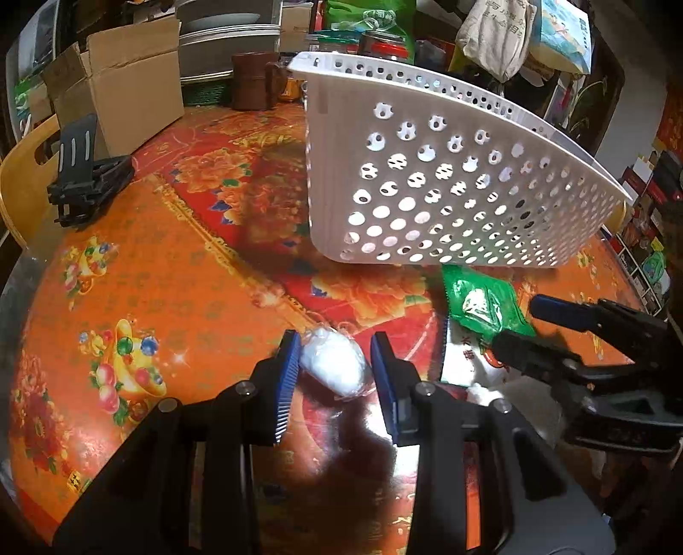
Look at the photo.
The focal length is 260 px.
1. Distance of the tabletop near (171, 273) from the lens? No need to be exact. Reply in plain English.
16 centimetres, roughly.
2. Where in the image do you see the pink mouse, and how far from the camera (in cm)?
I can't find the pink mouse in this picture.
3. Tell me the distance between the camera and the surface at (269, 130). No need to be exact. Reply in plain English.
Somewhere near 33 centimetres.
